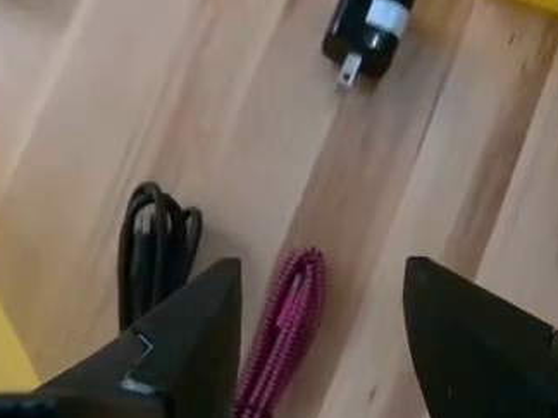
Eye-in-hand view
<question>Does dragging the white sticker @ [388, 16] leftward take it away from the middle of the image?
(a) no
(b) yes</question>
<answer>(a)</answer>
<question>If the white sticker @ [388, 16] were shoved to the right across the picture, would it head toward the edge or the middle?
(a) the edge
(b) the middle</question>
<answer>(a)</answer>
